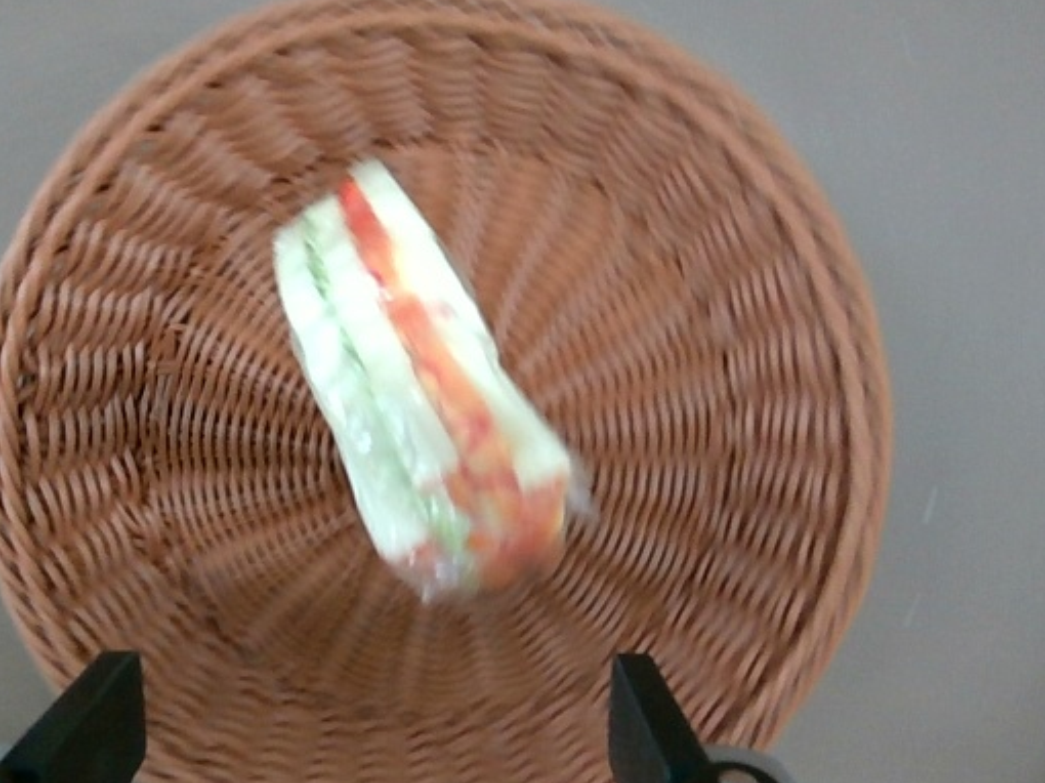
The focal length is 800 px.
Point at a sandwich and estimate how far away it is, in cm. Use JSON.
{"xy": [419, 406], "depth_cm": 18.2}
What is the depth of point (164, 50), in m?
0.290
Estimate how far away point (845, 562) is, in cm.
25.1
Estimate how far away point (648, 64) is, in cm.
23.5
